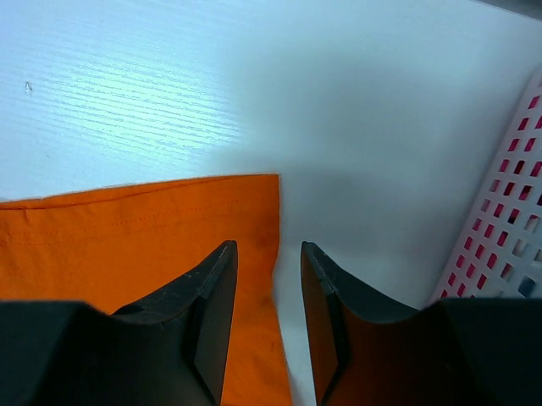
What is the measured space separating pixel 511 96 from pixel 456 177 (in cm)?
5.0

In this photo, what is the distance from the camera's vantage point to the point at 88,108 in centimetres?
16.4

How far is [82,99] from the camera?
0.535 ft

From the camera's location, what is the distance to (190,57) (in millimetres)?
162

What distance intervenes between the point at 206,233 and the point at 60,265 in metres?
0.080

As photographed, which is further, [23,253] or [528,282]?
[23,253]

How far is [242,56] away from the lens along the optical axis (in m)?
0.163

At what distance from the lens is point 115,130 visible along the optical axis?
0.168m

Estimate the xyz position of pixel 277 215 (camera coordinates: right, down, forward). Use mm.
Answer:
(5, 7, 184)

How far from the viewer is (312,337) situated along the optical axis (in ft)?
0.364

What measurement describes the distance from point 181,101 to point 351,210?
0.107m

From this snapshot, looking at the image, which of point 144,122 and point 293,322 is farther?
point 293,322

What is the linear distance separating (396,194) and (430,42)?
3.12 inches

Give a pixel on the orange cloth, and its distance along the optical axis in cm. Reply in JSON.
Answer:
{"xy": [127, 237], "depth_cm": 17.8}

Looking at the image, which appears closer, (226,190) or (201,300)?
(201,300)

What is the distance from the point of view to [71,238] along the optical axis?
0.573 ft

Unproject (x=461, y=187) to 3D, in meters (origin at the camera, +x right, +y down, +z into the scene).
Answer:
(0.109, -0.008, 0.187)

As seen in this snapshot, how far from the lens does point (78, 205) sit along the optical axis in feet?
0.568
